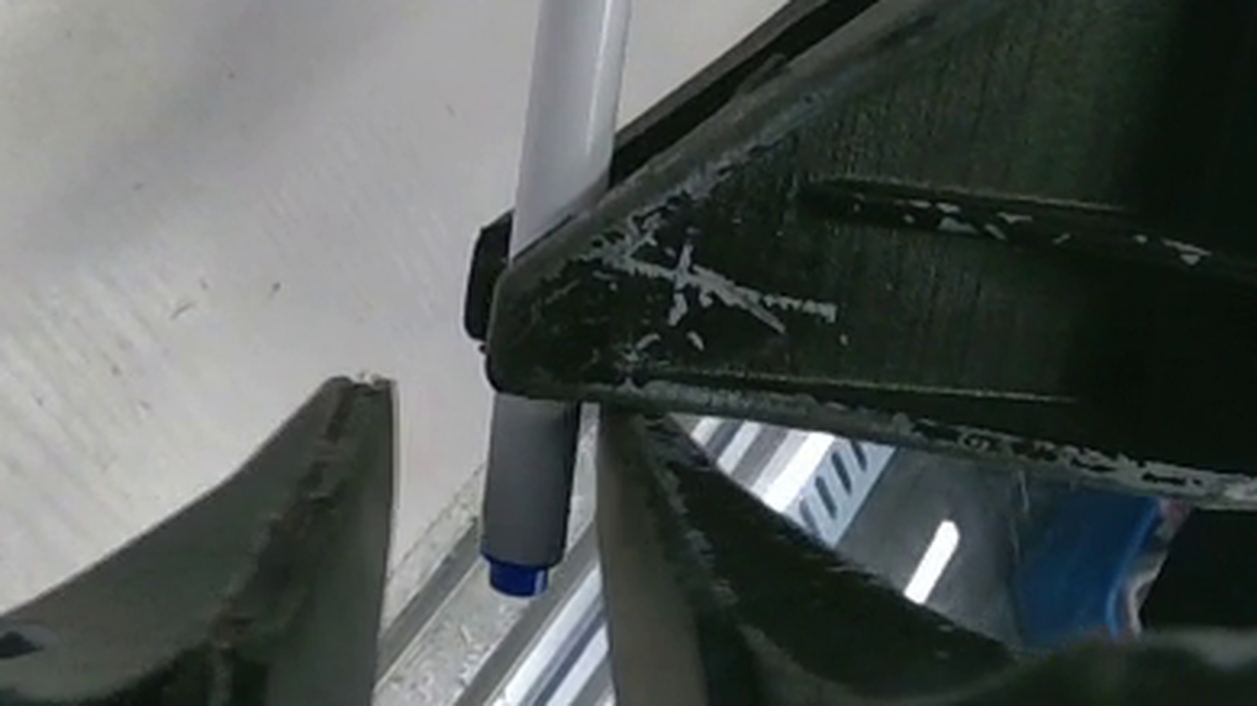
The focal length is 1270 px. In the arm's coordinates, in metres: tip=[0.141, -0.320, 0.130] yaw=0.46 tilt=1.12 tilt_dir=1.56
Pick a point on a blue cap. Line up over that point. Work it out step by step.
Blue cap: at (514, 578)
Where the gripper would land: (492, 404)
Error right in the picture ≈ -0.006 m
Error up in the picture ≈ -0.017 m
Picture right, in the arm's axes = (cos(yaw), sin(yaw)) = (cos(0.46), sin(0.46)) = (0.896, 0.444)
Picture up, in the arm's axes = (-sin(yaw), cos(yaw)) = (-0.444, 0.896)
Move = error right × picture right + error up × picture up = -0.006 × (0.896, 0.444) + (-0.017) × (-0.444, 0.896) = (0.002, -0.018) m
Goal = tip + move = (0.141, -0.320) + (0.002, -0.018) = (0.143, -0.338) m
Distance to move = √(0.002² + (-0.018)²) = 0.018 m
Already lined up (within 0.02 m)? 0.018 < 0.02, so yes
